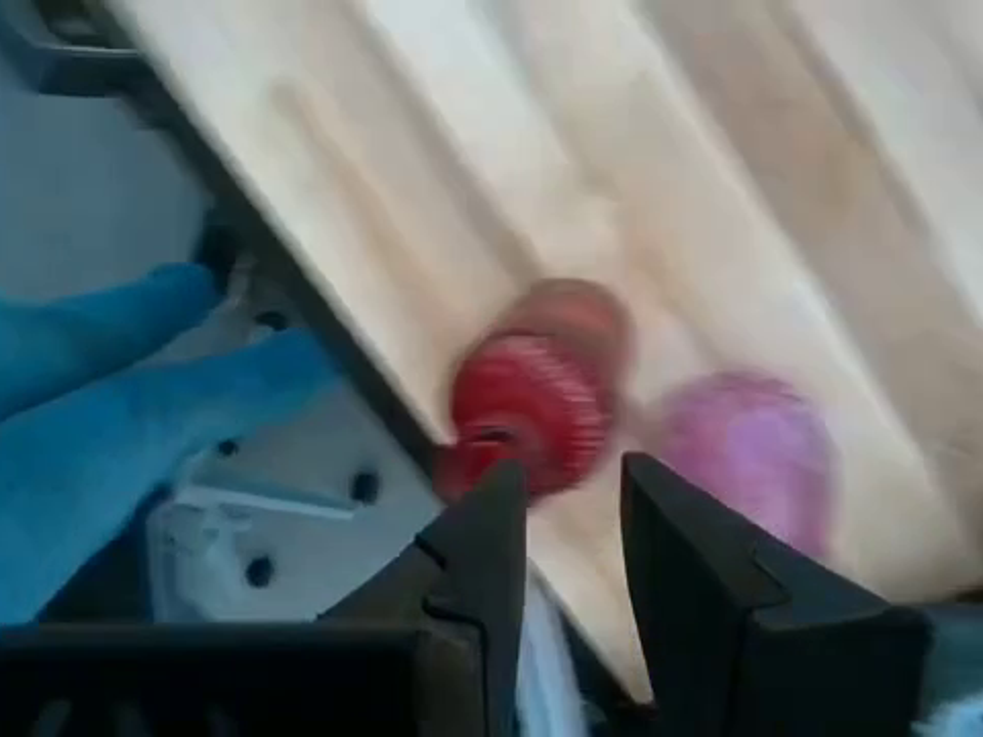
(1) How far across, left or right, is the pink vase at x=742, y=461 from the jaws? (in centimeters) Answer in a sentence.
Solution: Centering the tool tip on the pink vase at x=742, y=461 calls for a sideways translation of 8.7 centimeters to the right.
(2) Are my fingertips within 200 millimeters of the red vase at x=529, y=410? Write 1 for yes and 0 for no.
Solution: 1
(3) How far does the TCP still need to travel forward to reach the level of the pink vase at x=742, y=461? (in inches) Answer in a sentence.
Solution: In the pointing direction, the distance still to close between the jaws and the pink vase at x=742, y=461 is 6.1 inches.
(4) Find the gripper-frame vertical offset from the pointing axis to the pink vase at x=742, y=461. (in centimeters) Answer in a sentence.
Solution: In the gripper frame, the vertical correction needed to align with the pink vase at x=742, y=461 is 7.9 centimeters down.
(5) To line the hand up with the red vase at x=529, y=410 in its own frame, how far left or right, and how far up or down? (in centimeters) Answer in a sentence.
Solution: The alignment correction needed for the red vase at x=529, y=410 in gripper coordinates is 0.6 centimeters to the left and 2.4 centimeters down.
